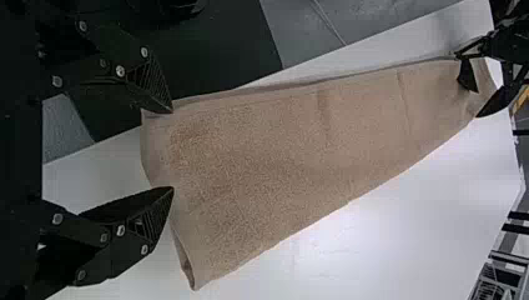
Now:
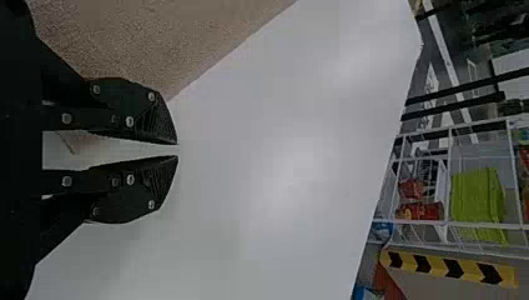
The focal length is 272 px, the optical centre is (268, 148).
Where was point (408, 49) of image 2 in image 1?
[503, 200]
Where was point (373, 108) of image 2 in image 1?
[450, 271]
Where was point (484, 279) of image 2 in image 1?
out of view
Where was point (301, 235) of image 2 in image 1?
out of view
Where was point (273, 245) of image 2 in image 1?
out of view
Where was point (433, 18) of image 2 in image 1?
out of view
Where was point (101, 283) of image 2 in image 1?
out of view
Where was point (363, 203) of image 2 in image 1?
out of view
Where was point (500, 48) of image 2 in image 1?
out of view
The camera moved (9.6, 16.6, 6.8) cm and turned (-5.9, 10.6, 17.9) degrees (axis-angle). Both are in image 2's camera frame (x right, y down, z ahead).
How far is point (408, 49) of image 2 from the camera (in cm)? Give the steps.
Same point in image 1: (503, 200)
Lens distortion: small
Without the rotation = (503, 200) rotated by (5.9, -10.6, -17.9) degrees = (427, 109)
Disparity in y = 109 − 49 = 60 px
Pixels from centre = 109 − 148 = -39 px
Depth = (focal length × move down − pixels from centre × move ahead) ÷ disparity = (272 × 16.6 − (-39) × 6.8) ÷ 60 = (4515.2 − (-265.2)) ÷ 60 = 4780.4 ÷ 60 = 79.7 cm
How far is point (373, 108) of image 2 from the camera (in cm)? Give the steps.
Same point in image 1: (450, 271)
Lens distortion: small
Without the rotation = (450, 271) rotated by (5.9, -10.6, -17.9) degrees = (401, 183)
Disparity in y = 183 − 108 = 75 px
Pixels from centre = 183 − 148 = 35 px
Depth = (focal length × move down − pixels from centre × move ahead) ÷ disparity = (272 × 16.6 − 35 × 6.8) ÷ 75 = (4515.2 − 238) ÷ 75 = 4277.2 ÷ 75 = 57.0 cm
